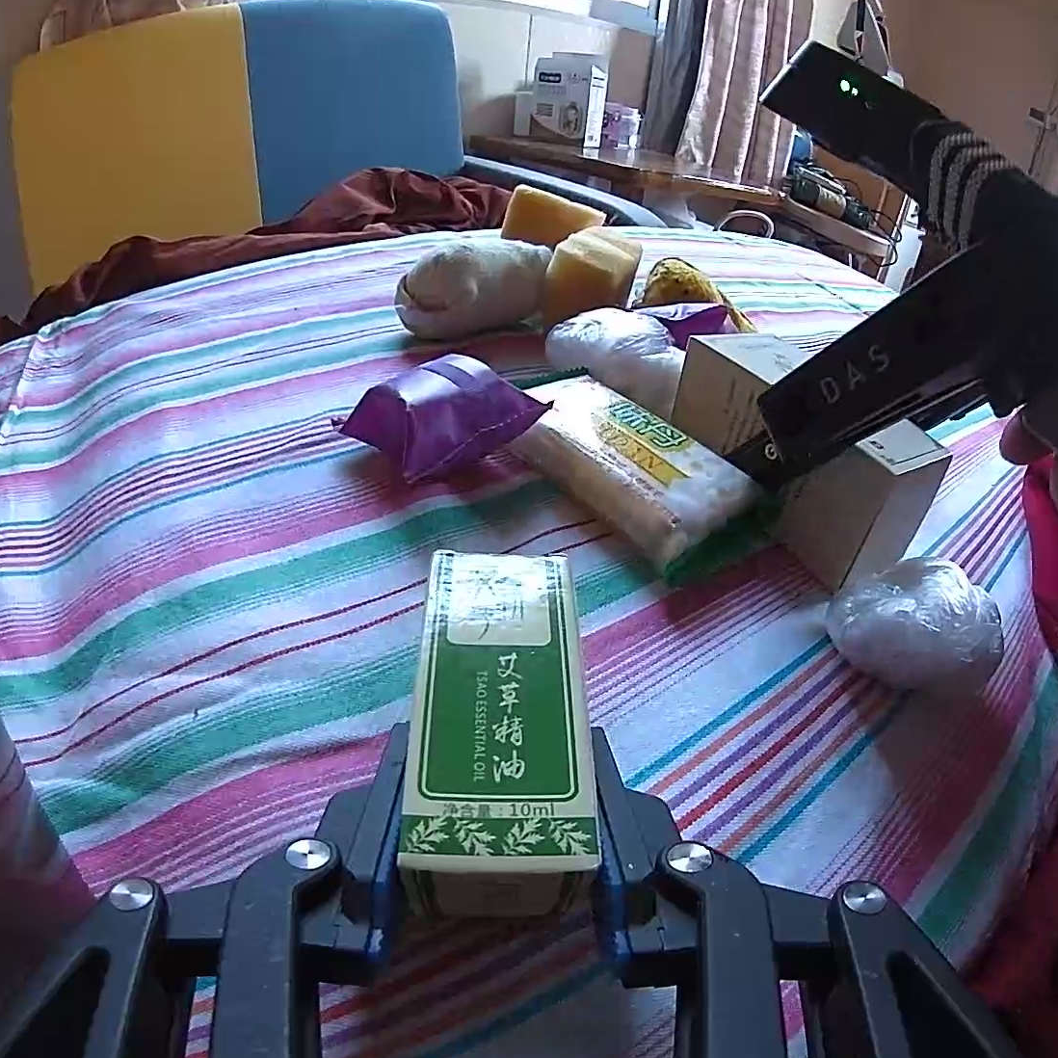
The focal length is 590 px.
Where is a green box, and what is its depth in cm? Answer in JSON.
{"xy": [500, 824], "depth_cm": 8.3}
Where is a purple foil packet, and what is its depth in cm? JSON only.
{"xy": [447, 410], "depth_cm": 18.6}
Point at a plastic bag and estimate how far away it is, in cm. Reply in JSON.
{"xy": [912, 624], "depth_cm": 12.9}
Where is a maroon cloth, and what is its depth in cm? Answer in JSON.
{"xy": [378, 202], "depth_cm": 53.6}
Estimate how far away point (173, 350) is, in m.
0.267
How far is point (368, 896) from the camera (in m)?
0.071
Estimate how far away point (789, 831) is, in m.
0.121
